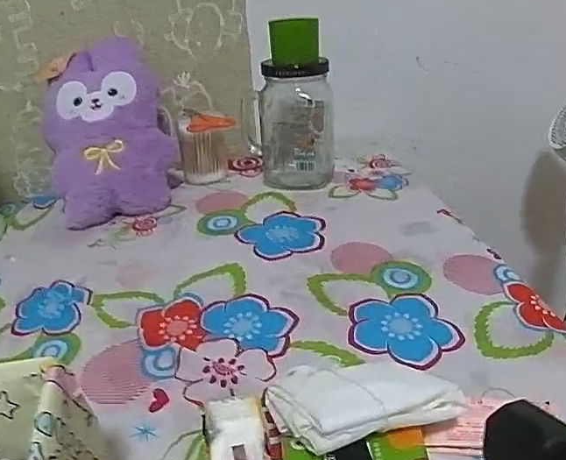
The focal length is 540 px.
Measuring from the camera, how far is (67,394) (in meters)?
0.21

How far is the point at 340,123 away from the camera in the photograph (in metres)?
0.73

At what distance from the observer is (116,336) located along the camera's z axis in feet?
1.26

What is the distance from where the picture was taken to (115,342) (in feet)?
1.23

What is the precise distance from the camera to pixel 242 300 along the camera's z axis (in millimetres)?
413

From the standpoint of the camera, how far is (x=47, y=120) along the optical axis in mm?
562

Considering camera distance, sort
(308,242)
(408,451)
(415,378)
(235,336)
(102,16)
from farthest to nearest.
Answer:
(102,16) → (308,242) → (235,336) → (415,378) → (408,451)

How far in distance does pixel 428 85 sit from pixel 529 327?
0.46 m

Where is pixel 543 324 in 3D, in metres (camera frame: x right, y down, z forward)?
(0.193, 0.064, 0.363)

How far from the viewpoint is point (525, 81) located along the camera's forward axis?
0.75m

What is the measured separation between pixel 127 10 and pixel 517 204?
0.66 m

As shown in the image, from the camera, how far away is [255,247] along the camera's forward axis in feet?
1.59

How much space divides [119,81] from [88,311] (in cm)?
28.0

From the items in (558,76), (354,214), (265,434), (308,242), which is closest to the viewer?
(265,434)

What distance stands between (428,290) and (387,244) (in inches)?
3.15

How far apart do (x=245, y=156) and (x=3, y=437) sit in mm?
528

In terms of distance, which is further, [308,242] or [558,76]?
[558,76]

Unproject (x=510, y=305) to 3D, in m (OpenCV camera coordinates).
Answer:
(0.175, 0.053, 0.387)

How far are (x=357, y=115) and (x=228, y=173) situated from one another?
20.0 centimetres

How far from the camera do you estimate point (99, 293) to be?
435 millimetres

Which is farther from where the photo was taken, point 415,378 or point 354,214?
point 354,214

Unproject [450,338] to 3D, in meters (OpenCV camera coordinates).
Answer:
(0.116, 0.073, 0.356)
